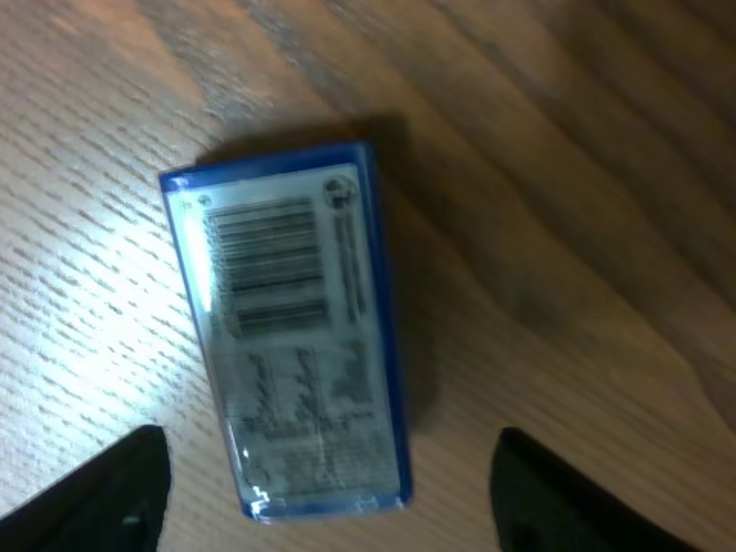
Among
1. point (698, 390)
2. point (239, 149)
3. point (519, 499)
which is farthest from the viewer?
point (698, 390)

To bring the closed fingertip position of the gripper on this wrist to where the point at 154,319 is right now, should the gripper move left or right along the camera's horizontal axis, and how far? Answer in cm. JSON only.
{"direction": "left", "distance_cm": 4.1}

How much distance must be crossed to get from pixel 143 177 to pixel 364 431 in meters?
0.07

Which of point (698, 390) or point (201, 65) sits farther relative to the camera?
point (698, 390)

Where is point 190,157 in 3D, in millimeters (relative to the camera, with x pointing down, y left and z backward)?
(-25, 38, -103)

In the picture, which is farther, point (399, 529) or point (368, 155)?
point (399, 529)

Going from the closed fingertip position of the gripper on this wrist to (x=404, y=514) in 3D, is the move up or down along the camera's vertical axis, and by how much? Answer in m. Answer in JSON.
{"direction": "down", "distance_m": 0.030}

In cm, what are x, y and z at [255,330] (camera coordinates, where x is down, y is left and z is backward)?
(1.0, 2.1, -9.2)

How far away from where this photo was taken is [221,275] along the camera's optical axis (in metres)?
0.09

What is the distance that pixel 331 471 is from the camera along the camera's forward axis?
0.333ft

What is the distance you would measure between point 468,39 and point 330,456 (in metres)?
0.09

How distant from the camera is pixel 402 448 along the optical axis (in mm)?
102

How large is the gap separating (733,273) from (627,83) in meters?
0.05

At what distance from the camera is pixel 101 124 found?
3.95 inches

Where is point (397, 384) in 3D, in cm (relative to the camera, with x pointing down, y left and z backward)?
(2.1, -0.6, -9.8)

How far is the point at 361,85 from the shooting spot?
102 mm

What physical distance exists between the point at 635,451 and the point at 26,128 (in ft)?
0.53

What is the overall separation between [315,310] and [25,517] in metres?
0.05

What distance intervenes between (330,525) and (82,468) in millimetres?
81

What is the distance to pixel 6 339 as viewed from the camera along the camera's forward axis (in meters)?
0.11

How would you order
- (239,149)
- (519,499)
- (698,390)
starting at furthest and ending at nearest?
(698,390) > (239,149) > (519,499)

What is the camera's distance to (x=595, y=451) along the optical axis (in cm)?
13.1

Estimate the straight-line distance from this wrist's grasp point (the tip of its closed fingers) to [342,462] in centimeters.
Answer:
0.8

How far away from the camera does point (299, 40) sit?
0.10m

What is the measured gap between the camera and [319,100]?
0.10 meters

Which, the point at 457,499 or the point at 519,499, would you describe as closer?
the point at 519,499

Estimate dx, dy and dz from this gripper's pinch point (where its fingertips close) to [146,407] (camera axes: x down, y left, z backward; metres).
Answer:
(-0.001, 0.046, -0.025)
